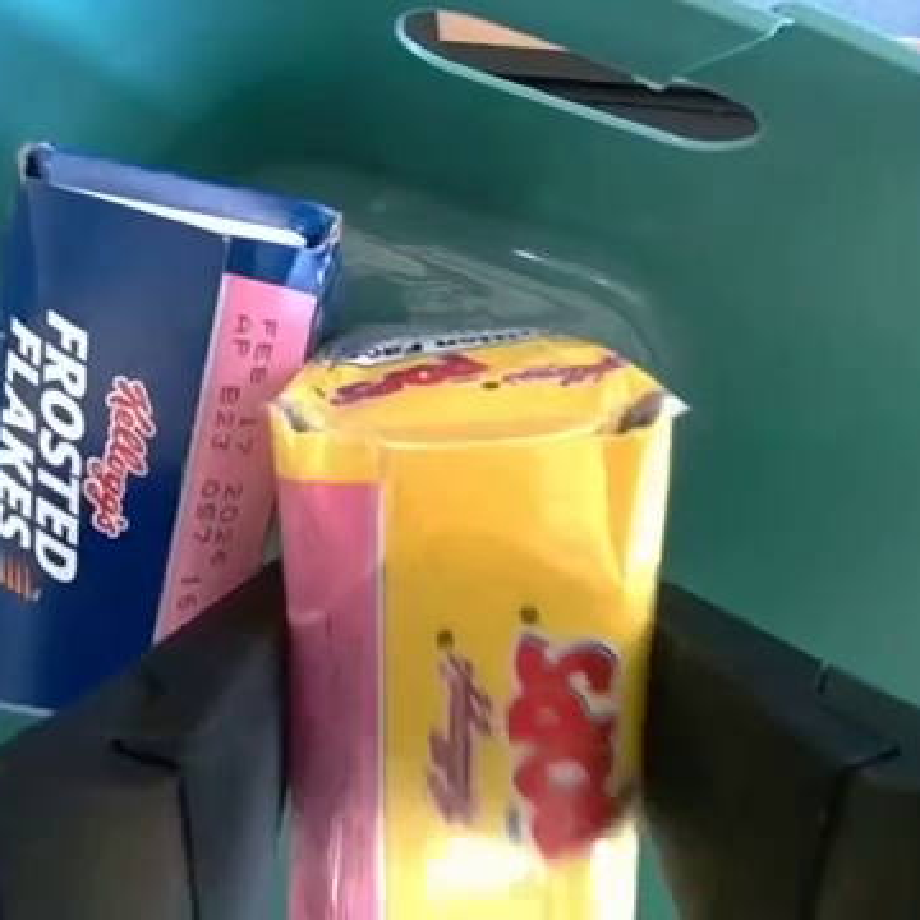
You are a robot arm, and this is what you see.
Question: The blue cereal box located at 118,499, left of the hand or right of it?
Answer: Left.

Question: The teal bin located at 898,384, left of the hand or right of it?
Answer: Right.

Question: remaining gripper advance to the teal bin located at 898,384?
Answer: 4.9 centimeters.

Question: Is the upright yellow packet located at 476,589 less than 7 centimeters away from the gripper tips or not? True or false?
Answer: True.

